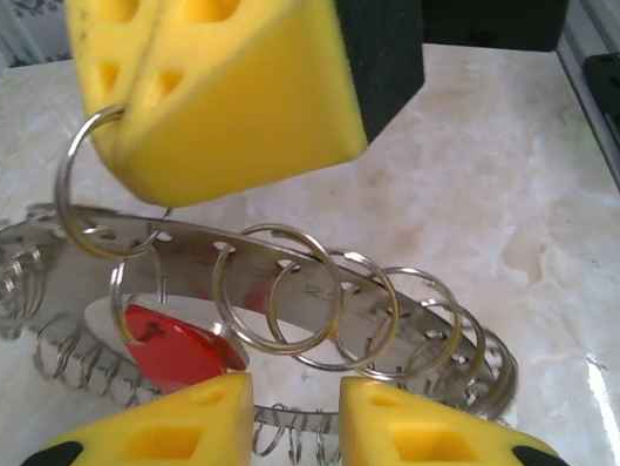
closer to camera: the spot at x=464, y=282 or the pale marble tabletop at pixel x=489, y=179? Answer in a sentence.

Out of the spot at x=464, y=282 and the pale marble tabletop at pixel x=489, y=179, closest to the camera is the spot at x=464, y=282.

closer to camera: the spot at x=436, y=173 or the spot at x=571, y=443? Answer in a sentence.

Out of the spot at x=436, y=173 and the spot at x=571, y=443, closest to the camera is the spot at x=571, y=443.

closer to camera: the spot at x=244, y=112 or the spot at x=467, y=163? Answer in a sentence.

Out of the spot at x=244, y=112 and the spot at x=467, y=163, closest to the camera is the spot at x=244, y=112.

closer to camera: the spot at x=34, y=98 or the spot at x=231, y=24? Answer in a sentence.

Out of the spot at x=34, y=98 and the spot at x=231, y=24, closest to the camera is the spot at x=231, y=24.

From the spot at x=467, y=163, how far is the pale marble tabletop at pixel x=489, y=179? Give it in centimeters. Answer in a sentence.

The spot at x=467, y=163 and the pale marble tabletop at pixel x=489, y=179 are 2.4 cm apart.

